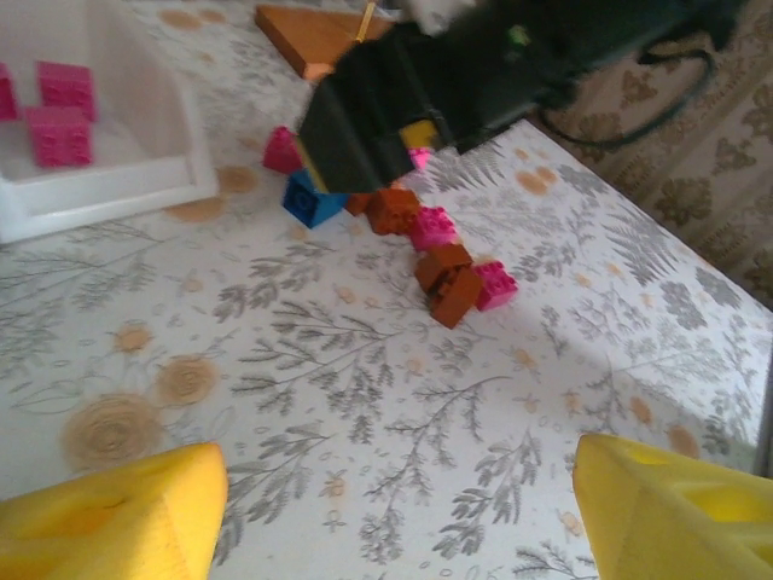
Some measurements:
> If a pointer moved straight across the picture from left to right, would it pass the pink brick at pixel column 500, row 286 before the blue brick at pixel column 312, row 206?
no
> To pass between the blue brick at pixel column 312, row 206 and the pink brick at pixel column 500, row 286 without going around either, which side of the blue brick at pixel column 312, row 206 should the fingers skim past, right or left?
right
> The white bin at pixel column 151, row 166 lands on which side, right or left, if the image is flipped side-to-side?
right
